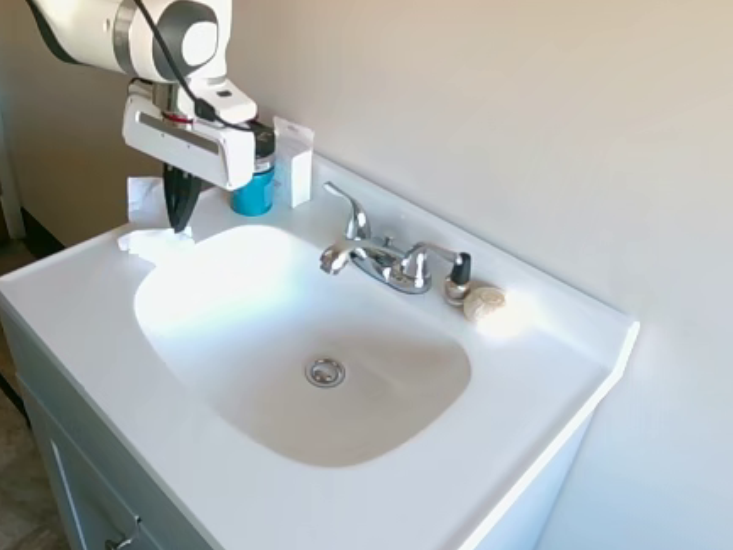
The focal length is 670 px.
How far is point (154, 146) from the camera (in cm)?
85.6
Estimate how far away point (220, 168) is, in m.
0.80
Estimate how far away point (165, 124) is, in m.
0.84
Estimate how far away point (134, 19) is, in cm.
66.0
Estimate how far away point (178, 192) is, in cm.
86.4
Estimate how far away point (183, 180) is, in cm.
85.2
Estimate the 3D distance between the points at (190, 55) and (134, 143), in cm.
22.5
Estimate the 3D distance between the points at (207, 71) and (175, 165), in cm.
14.0
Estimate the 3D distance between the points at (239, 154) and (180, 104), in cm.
9.0
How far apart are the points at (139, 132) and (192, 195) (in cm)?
10.6
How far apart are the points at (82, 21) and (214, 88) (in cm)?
16.8
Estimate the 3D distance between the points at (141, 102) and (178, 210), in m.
0.14
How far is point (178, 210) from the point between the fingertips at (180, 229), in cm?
3.5
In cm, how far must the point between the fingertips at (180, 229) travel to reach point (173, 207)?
3.6
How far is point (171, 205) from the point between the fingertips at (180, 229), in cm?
3.8
